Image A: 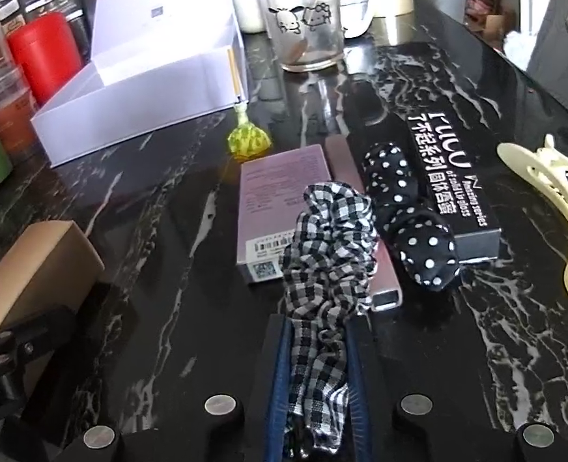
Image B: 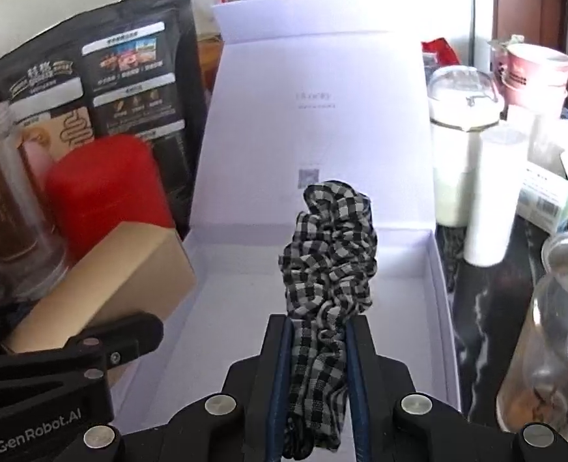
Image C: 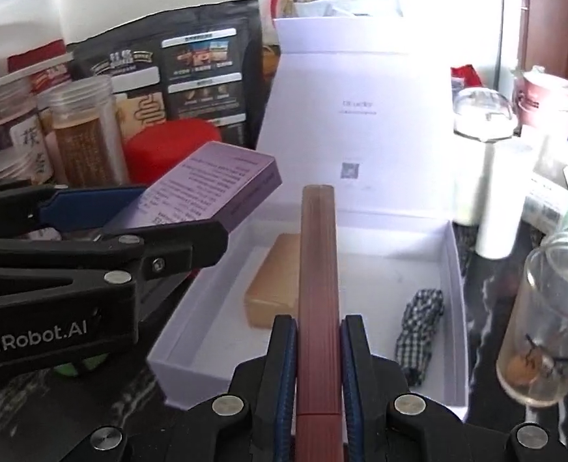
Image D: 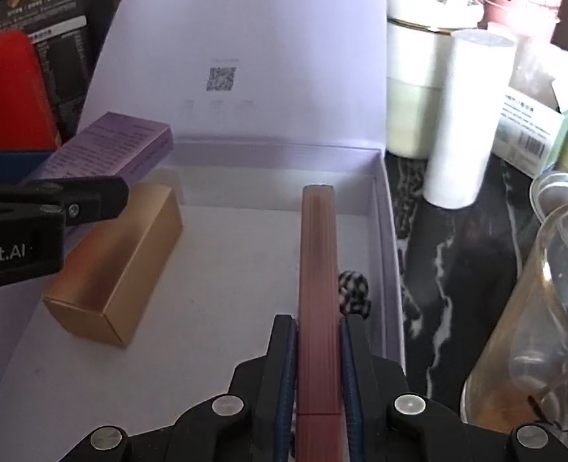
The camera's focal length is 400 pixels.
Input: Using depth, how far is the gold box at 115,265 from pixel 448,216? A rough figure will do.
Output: 0.23 m.
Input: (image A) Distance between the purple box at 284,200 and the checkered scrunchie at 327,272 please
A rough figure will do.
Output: 0.08 m.
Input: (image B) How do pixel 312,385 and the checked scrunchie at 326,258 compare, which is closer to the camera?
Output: Pixel 312,385.
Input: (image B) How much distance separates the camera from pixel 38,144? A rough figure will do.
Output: 0.34 m.
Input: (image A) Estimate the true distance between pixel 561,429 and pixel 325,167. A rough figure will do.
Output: 0.17 m.
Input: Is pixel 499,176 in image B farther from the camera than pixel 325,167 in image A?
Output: Yes.
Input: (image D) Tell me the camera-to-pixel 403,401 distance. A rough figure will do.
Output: 0.08 m.
